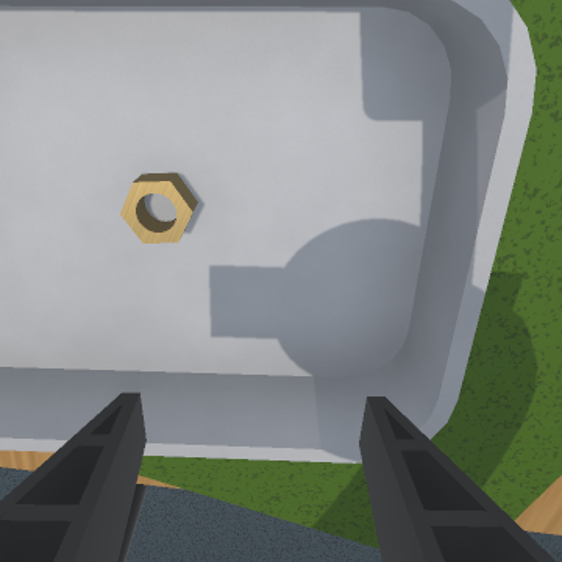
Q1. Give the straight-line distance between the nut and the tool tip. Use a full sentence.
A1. The distance from the fingertips to the nut is 104 mm.

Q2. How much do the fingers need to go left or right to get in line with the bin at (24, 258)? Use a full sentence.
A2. Measured left/right from the fingertips, the bin sits 106 mm left.

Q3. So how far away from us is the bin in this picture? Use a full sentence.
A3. The z-distance from the camera to the bin is 213 mm.

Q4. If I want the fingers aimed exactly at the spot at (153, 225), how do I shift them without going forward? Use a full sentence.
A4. To center the spot at (153, 225) on the tool axis, the gripper moves 43 mm left and 19 mm up.

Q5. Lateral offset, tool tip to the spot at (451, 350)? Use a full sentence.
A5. To be in line with the spot at (451, 350), the fingertips should slide 72 mm right.

